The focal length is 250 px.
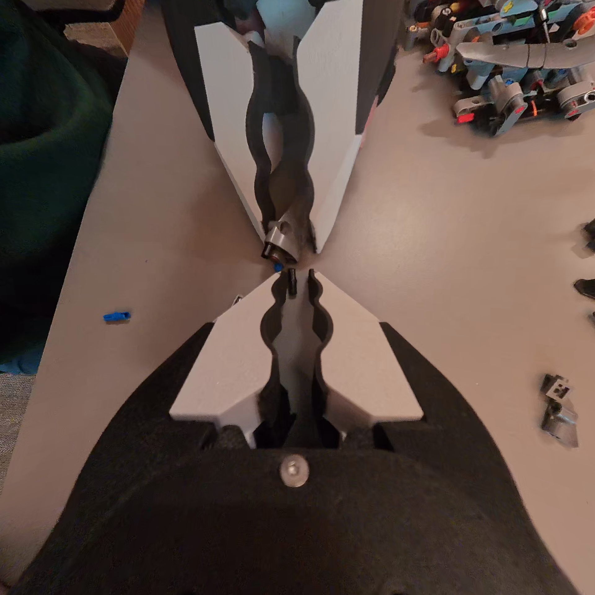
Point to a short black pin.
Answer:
(292,280)

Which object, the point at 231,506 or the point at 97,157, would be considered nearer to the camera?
the point at 231,506

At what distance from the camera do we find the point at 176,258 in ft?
0.557

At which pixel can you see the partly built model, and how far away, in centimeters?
(515,64), 14.1 centimeters

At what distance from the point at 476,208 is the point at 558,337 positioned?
8.6cm

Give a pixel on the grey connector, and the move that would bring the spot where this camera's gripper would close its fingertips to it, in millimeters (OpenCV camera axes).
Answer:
(279,241), offset (-10, -16, -15)

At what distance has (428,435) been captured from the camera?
2.33 inches

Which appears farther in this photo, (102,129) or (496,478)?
(102,129)

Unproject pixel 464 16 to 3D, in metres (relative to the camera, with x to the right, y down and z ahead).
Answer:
(0.111, -0.186, 0.166)

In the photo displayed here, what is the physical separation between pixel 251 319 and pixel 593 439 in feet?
0.575

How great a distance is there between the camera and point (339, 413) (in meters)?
0.070

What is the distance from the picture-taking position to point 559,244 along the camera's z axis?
14.7 cm

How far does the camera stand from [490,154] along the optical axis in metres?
0.167

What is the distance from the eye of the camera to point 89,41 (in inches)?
53.50

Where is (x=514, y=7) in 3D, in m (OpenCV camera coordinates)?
(0.119, -0.159, 0.137)

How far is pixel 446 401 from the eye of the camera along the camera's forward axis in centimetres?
6.7

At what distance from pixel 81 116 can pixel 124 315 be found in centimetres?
15.5

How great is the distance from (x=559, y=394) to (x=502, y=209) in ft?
0.356

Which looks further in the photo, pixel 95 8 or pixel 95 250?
pixel 95 8

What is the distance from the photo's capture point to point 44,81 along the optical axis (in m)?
0.173
